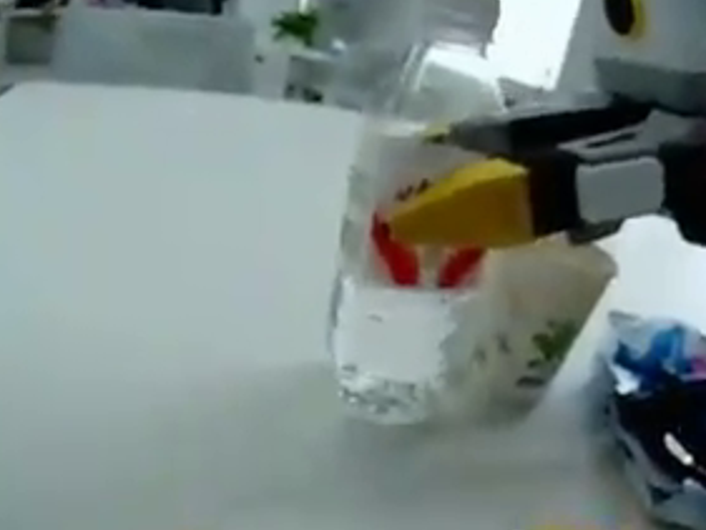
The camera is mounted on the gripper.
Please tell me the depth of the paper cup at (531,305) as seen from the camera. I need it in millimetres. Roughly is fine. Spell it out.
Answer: Two hundred twenty-seven millimetres
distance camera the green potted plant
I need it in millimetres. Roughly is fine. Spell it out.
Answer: Three thousand two hundred fifteen millimetres
